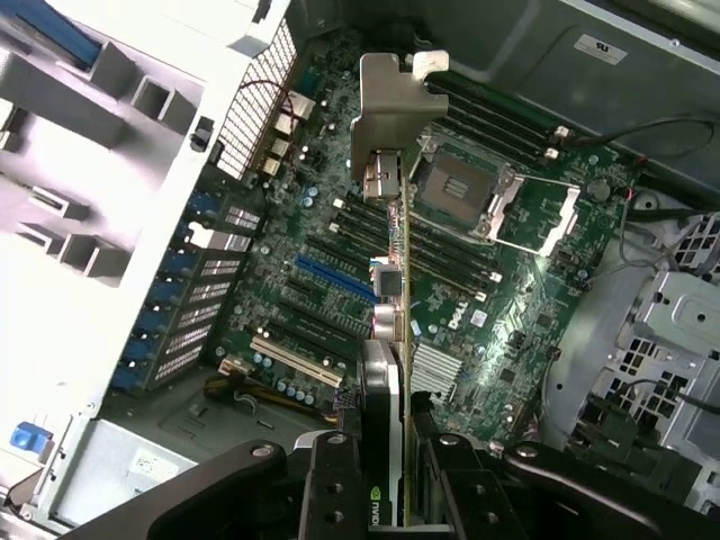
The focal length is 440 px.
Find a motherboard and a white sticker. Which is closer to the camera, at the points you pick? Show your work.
Motherboard: at (515, 214), depth ≈ 39.1 cm
White sticker: at (591, 45), depth ≈ 28.0 cm
Comparison: 28.0 < 39.1
Closer to the camera: white sticker
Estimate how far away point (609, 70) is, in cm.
29.5
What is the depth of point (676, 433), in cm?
31.8
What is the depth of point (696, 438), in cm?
31.6
